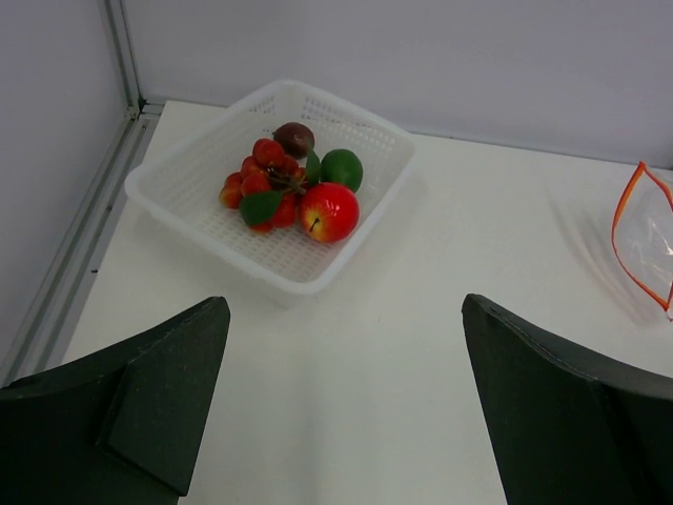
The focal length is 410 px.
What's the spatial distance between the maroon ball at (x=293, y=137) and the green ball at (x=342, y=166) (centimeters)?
Best guess: 10.1 cm.
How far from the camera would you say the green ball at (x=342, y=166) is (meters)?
The green ball at (x=342, y=166) sits about 0.603 m away.
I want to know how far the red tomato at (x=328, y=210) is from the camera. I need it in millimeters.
The camera is 531 mm from the red tomato at (x=328, y=210).
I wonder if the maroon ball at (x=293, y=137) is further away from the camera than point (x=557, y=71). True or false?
False
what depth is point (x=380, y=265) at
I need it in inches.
I'd say 23.0 in.
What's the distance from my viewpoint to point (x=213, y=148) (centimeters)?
Point (x=213, y=148) sits about 57.1 cm away.
